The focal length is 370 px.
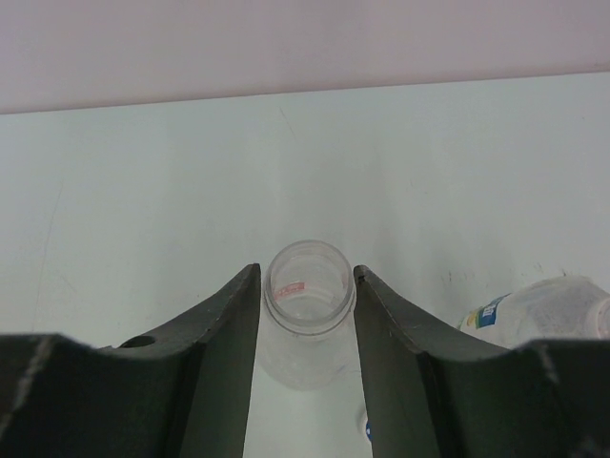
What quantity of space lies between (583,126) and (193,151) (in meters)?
0.436

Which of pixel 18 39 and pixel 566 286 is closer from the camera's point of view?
pixel 566 286

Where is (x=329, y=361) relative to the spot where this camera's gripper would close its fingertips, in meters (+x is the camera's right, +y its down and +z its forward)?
(0.019, 0.095, 0.173)

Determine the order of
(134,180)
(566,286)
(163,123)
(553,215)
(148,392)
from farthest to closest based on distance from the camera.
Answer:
(163,123) > (134,180) > (553,215) > (566,286) > (148,392)

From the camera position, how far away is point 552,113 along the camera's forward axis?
0.418 metres

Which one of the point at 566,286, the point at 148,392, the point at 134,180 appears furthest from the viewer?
the point at 134,180

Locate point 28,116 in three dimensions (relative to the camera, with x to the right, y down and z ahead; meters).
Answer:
(-0.334, -0.136, 0.438)

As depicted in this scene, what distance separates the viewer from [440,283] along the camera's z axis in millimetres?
347

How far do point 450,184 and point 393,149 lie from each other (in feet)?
0.233

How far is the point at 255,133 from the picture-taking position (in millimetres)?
418

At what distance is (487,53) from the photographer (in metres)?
0.417

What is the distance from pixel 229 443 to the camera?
0.094 meters

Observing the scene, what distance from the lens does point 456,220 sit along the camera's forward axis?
370mm

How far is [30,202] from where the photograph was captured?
39.4cm

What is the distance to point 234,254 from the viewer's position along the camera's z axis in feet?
1.193

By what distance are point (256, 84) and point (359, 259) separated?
23.9 cm

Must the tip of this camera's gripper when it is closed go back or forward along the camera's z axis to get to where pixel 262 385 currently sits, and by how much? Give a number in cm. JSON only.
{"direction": "forward", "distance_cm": 16.8}

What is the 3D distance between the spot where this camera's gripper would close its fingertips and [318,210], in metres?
0.233

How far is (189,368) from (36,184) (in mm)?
443

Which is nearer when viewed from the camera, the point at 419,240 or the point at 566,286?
the point at 566,286

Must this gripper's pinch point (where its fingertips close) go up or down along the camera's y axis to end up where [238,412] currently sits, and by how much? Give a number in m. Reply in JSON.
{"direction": "down", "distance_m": 0.035}

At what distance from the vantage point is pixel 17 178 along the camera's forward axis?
40.5 cm

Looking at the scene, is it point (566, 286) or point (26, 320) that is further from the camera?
point (26, 320)

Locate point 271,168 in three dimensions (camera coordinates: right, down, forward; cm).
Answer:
(-4.1, -6.8, 40.0)

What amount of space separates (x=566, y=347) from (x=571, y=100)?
506 millimetres

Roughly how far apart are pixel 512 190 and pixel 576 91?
16.5 centimetres

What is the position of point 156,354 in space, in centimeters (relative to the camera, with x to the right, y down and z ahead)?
(-2.6, 2.1, 6.3)
